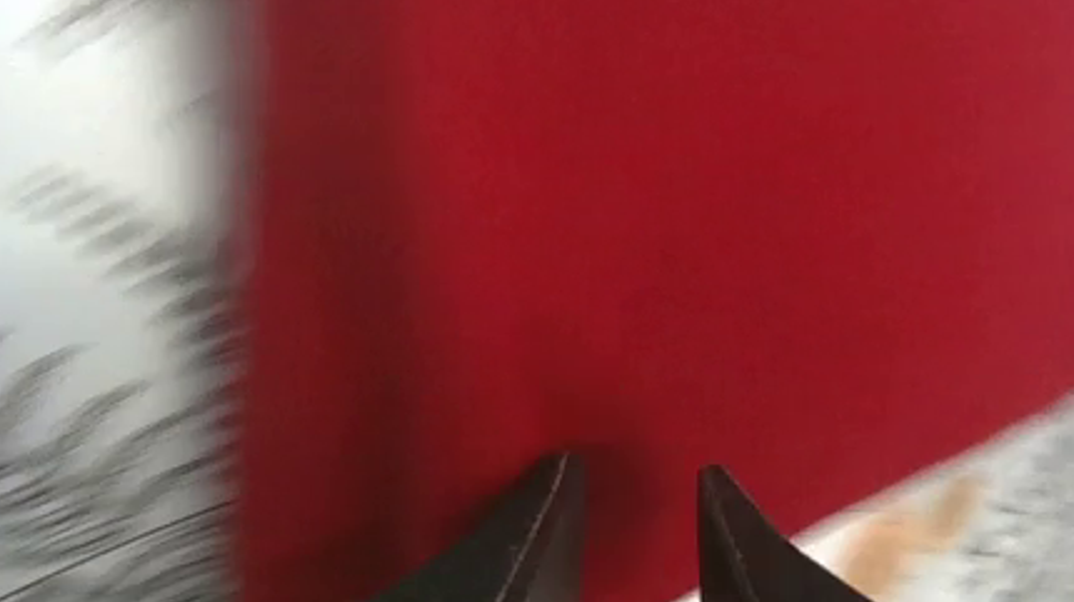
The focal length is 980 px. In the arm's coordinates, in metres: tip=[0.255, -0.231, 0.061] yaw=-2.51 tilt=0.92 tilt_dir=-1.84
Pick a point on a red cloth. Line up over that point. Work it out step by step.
Red cloth: pixel (728, 98)
Spot straight below the gripper: (530, 434)
Offset right in the image: about 0.046 m
Offset up in the image: about 0.052 m
Image right, in the arm's axes = (cos(yaw), sin(yaw)) = (cos(-2.51), sin(-2.51)) = (-0.807, -0.590)
Image up, in the arm's axes = (-sin(yaw), cos(yaw)) = (0.590, -0.807)
Move = offset right * image right + offset up * image up = 0.046 * (-0.807, -0.590) + 0.052 * (0.590, -0.807) = (-0.006, -0.069) m
New position = tip + move = (0.255, -0.231) + (-0.006, -0.069) = (0.249, -0.300) m
Distance to move = sqrt((-0.006)^2 + (-0.069)^2) = 0.069 m
Lined up before the move (within 0.02 m)? 0.069 >= 0.02, so no
